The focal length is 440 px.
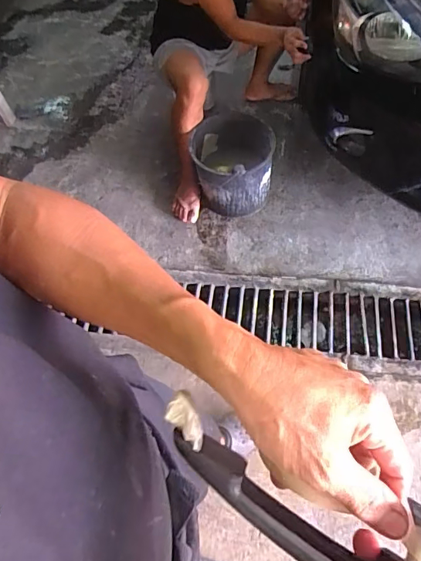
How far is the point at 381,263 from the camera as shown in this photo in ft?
5.236

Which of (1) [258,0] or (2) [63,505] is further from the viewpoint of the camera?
(1) [258,0]

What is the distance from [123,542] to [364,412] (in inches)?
6.89

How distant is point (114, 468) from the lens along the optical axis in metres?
0.333

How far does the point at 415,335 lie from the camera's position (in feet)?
5.128

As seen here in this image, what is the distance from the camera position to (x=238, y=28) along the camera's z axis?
1.553m

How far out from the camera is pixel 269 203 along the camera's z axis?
69.97 inches

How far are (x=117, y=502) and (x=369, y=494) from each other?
0.162 meters

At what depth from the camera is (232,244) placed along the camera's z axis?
1.675 meters

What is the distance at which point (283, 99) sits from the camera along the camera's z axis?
1.988m

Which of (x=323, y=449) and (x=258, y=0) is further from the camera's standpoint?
(x=258, y=0)

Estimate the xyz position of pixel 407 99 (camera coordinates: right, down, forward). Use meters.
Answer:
(0.578, -0.533, 1.199)

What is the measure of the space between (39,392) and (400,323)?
1.489 metres

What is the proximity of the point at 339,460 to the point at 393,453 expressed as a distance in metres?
0.041

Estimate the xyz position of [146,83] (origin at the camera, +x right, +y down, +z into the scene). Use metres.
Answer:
(-0.341, -1.058, 2.255)

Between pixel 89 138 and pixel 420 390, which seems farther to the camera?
pixel 89 138

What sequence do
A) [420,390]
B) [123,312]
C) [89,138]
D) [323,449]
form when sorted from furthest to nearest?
[89,138]
[420,390]
[123,312]
[323,449]

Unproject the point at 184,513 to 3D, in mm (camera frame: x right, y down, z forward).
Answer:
(-20, 188, 408)

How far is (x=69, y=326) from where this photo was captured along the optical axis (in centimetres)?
42.3

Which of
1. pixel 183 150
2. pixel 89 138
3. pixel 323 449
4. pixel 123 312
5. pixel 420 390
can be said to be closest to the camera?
pixel 323 449

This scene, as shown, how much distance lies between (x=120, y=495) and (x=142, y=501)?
0.025 metres

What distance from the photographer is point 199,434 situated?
31.5 cm

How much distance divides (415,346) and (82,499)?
1.499 meters
